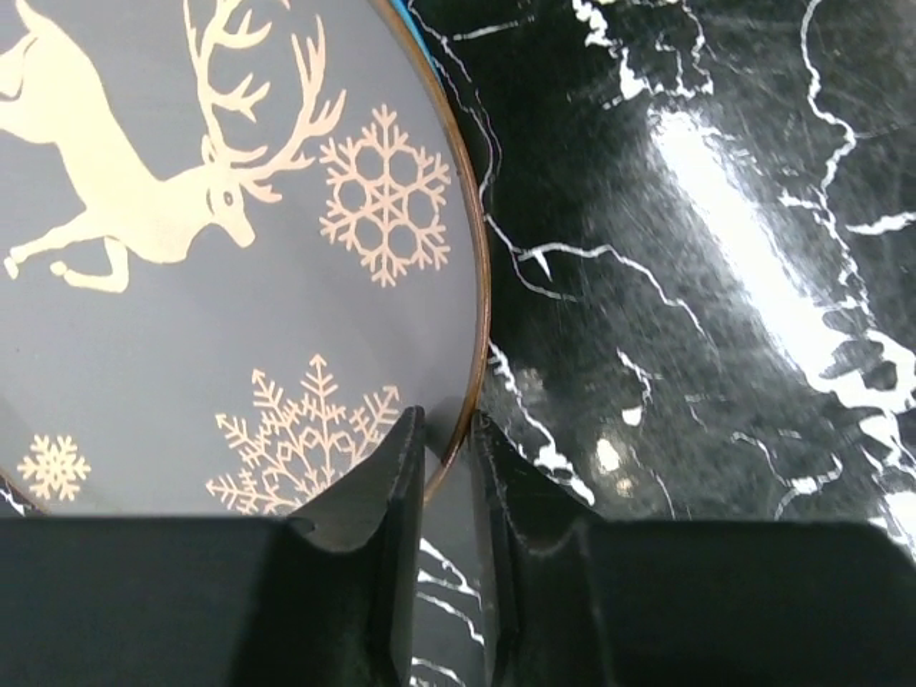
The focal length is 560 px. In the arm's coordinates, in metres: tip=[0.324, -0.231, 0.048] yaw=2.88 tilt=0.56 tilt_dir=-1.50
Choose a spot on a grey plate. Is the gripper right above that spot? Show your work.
Grey plate: at (246, 275)
Spot straight below the gripper: (466, 392)
Offset right in the image ≈ -0.065 m
Offset up in the image ≈ 0.033 m
Image right, in the arm's axes = (cos(yaw), sin(yaw)) = (cos(2.88), sin(2.88)) = (-0.966, 0.259)
Image up, in the arm's axes = (-sin(yaw), cos(yaw)) = (-0.259, -0.966)
Move = offset right * image right + offset up * image up = -0.065 * (-0.966, 0.259) + 0.033 * (-0.259, -0.966) = (0.054, -0.049) m
Target = tip + move = (0.324, -0.231) + (0.054, -0.049) = (0.378, -0.280) m
Distance to move = sqrt(0.054^2 + (-0.049)^2) = 0.073 m
Lined up (within 0.02 m)? 0.073 >= 0.02, so no
